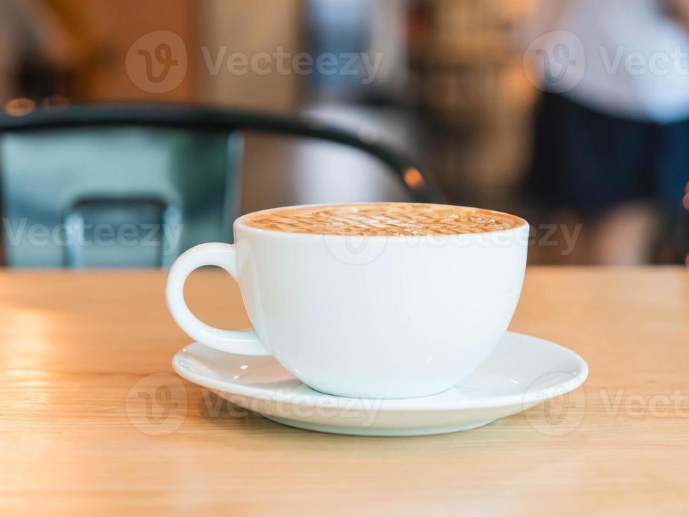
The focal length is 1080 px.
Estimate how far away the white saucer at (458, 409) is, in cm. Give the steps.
Endpoints: (178, 375), (586, 362)
True span ≈ 14.7 cm
Span in pixels = √((586 - 178)² + (375 - 362)²) = 408 px
Depth = focal length × true span / span in pixels = 1080 × 14.7 / 408 = 38.9 cm
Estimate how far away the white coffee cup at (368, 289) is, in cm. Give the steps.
Endpoints: (165, 300), (520, 300)
True span ≈ 12.6 cm
Span in pixels = 520 - 165 = 355 px
Depth = focal length × true span / span in pixels = 1080 × 12.6 / 355 = 38.3 cm
